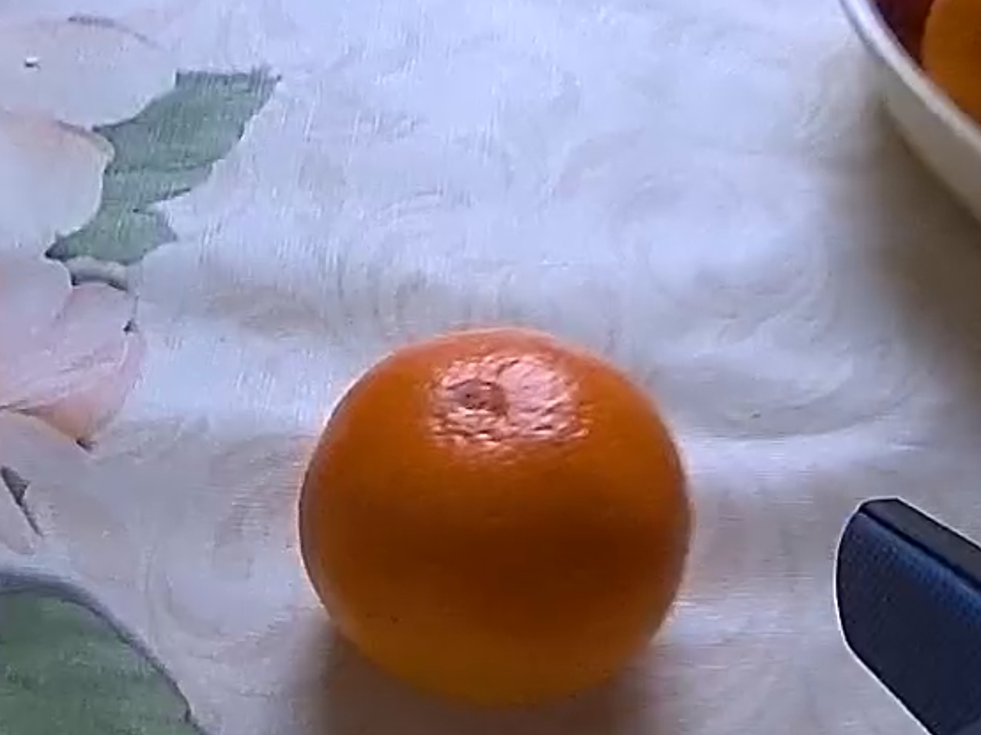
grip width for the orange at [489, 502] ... 56 mm
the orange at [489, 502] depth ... 174 mm
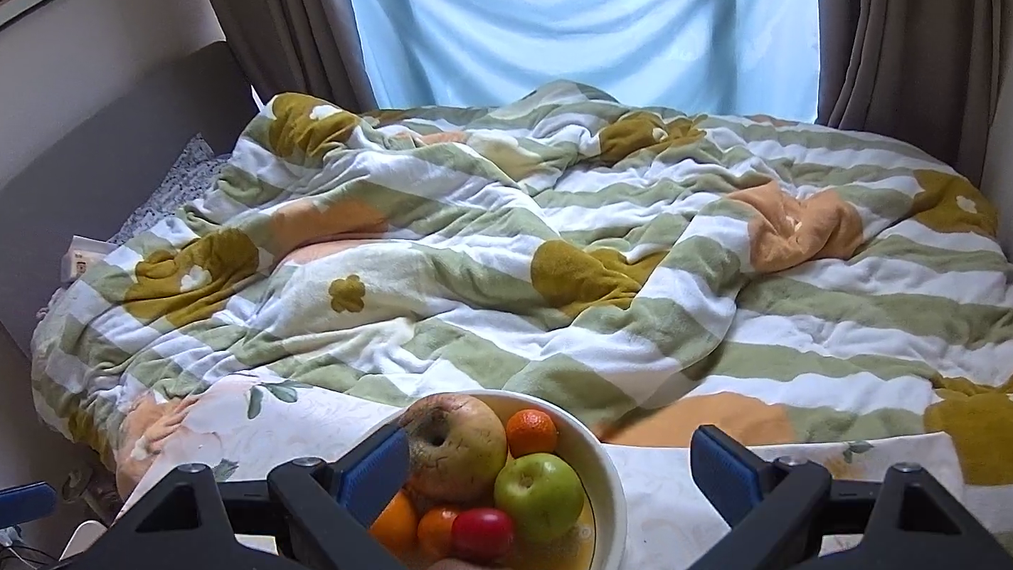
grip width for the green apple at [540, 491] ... 45 mm
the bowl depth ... 329 mm
